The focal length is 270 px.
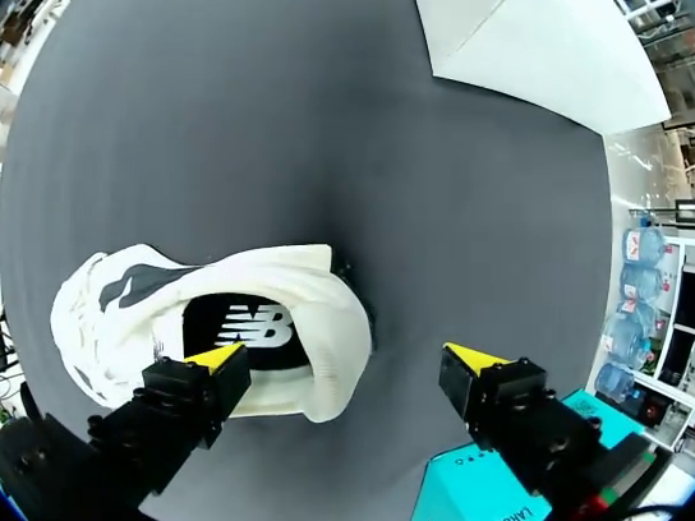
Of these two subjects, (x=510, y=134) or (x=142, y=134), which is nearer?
(x=142, y=134)

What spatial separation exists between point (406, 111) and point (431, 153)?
0.135ft

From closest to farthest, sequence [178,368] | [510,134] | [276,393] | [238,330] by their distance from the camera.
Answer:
[178,368], [276,393], [238,330], [510,134]

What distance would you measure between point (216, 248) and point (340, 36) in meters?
0.21

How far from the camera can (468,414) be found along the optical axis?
0.08 meters

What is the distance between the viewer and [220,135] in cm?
17.8

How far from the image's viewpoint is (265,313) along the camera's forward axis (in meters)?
0.16

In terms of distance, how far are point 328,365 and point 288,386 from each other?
2.26 inches

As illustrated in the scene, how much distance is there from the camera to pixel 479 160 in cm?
20.6

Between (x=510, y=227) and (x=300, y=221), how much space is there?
0.19 metres

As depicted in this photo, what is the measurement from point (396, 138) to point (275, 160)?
0.10m

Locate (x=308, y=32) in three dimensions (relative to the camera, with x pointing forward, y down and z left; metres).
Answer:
(0.175, -0.204, 0.035)

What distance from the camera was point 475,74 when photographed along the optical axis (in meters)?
0.17

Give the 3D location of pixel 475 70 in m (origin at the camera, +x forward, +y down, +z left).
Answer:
(0.169, -0.162, -0.112)

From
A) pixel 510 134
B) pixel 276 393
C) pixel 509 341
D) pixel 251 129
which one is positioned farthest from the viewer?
pixel 509 341

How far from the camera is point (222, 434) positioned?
0.20m

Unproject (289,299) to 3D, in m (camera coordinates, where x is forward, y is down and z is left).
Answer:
(0.114, 0.017, 0.025)

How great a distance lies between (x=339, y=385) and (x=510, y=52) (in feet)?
0.80

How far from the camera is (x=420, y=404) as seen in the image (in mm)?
224

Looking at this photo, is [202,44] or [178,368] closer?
[178,368]

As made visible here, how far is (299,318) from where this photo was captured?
103 mm

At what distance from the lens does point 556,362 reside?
0.25 meters

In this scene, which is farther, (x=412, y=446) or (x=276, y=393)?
(x=412, y=446)
